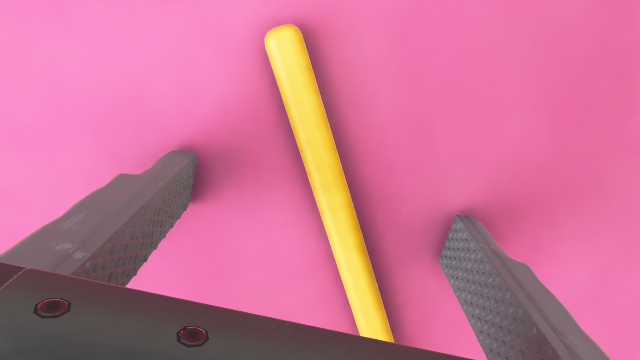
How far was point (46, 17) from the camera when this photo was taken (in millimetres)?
163

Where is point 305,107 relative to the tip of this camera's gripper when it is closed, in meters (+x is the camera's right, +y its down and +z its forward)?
(-0.006, -0.039, -0.026)

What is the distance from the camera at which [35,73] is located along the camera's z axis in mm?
169

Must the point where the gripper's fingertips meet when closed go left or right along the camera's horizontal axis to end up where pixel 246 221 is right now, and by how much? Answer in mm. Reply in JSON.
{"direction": "left", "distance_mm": 33}

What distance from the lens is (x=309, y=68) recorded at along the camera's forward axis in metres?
0.158

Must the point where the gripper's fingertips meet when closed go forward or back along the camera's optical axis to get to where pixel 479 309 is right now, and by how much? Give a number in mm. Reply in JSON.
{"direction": "back", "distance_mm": 39}

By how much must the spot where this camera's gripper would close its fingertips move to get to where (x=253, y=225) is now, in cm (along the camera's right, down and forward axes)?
(-3.0, 0.7, 0.4)

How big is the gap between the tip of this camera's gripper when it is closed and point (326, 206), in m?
0.013

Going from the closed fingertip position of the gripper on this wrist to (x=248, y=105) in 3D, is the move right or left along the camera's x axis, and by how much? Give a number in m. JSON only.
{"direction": "left", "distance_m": 0.030}

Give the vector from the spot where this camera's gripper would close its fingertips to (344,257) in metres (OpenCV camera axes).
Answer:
(0.009, 0.019, -0.005)

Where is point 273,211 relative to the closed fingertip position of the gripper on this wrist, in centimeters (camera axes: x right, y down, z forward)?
(-2.1, 0.1, 0.2)

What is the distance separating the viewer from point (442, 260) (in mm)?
188

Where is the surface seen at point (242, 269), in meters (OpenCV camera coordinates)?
(-0.035, 0.041, 0.197)

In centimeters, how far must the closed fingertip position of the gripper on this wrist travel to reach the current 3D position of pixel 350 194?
1.4

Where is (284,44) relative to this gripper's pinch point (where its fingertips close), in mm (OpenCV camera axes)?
(-14, -60, -33)

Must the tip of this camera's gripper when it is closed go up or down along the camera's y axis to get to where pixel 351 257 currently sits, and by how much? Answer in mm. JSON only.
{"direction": "down", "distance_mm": 19}

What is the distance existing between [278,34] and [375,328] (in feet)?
0.422

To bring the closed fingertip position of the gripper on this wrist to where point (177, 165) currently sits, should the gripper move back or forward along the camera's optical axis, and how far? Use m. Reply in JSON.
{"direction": "back", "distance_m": 0.025}
